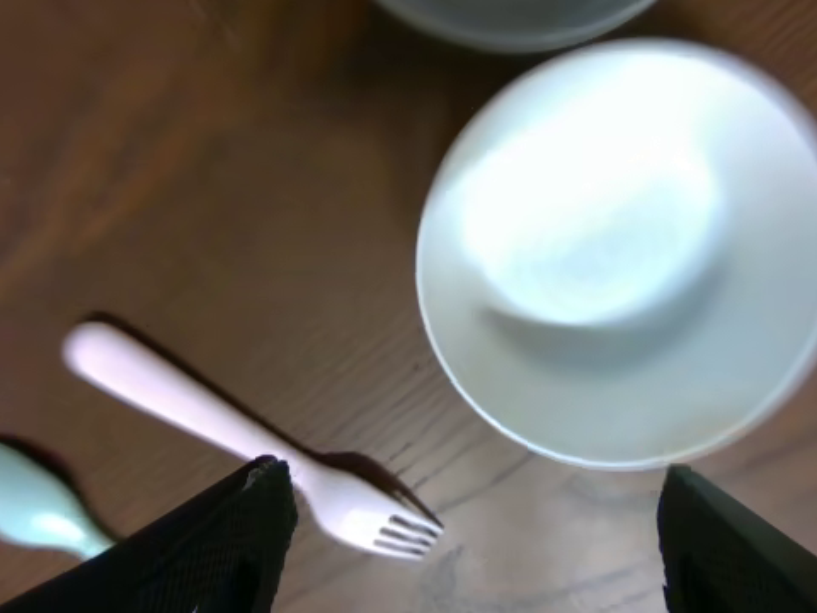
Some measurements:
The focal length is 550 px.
Should you shift left or right to be lined up with the pale pink fork?
=> left
Is the white bowl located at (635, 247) positioned less than 8 centimetres from the arm's fingertips?
=> no
gap between jaw tips and the light blue spoon? No need to be exact. Don't use digits.
=> twenty-two centimetres
Quick check: fingertips to the pale pink fork, along the approach axis, how far? No need to be exact. Don't use digits.
=> ten centimetres
